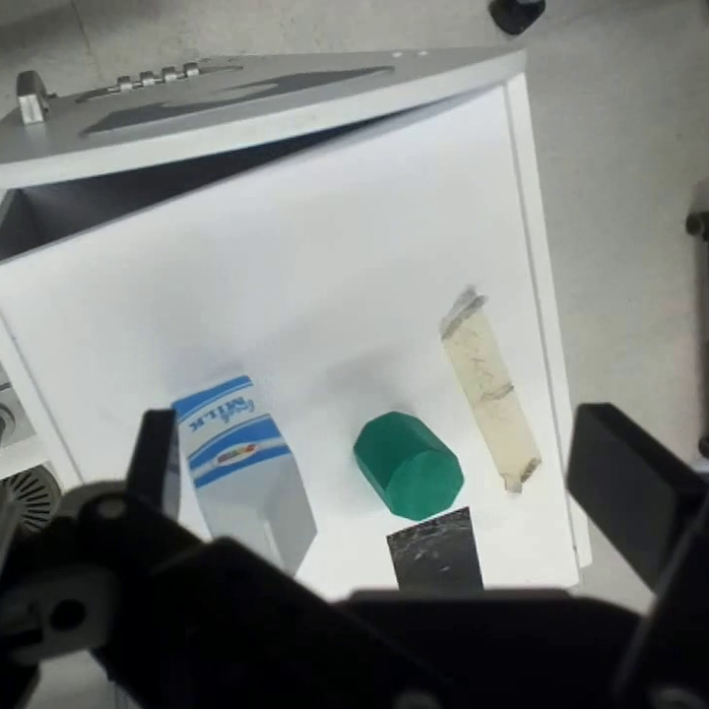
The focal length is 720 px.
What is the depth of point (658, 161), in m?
1.320
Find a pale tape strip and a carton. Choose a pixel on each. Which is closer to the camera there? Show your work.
Pale tape strip: pixel (492, 393), depth ≈ 37.9 cm
Carton: pixel (248, 474), depth ≈ 26.9 cm
Compare the depths: 26.9 < 37.9
Closer: carton
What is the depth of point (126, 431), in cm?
34.0
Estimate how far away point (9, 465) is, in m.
0.728
